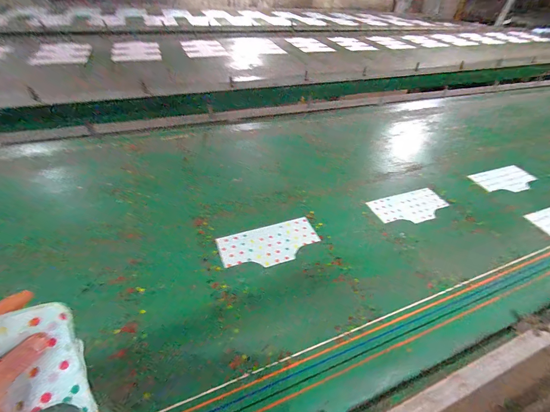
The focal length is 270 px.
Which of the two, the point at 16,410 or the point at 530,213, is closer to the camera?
the point at 16,410

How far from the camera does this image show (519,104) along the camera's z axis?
1861mm

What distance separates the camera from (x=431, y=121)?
1.582m

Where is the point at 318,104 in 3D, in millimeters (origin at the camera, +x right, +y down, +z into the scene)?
(236, -555, 1464)

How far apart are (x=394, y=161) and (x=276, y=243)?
0.743 m

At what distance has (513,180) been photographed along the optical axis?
1154 mm

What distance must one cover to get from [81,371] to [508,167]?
64.39 inches

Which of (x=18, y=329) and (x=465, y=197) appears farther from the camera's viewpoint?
(x=465, y=197)

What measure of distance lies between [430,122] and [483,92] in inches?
28.84

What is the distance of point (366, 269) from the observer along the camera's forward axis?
74.8cm

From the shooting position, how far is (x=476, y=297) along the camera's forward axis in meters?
0.707

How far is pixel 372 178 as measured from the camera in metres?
1.173

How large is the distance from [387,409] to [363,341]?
0.418ft

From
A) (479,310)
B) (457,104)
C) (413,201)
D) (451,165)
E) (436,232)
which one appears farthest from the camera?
(457,104)

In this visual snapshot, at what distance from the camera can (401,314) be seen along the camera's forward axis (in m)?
0.648

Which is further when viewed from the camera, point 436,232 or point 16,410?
point 436,232

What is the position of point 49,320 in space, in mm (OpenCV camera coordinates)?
(-279, 142, 329)

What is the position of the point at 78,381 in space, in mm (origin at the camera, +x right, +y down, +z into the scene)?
(-238, 213, 322)

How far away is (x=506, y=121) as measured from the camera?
1.782 metres

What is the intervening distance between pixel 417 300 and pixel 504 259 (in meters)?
0.357

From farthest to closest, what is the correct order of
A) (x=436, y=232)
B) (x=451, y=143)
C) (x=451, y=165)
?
1. (x=451, y=143)
2. (x=451, y=165)
3. (x=436, y=232)

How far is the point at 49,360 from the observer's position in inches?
12.34

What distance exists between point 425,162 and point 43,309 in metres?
1.385
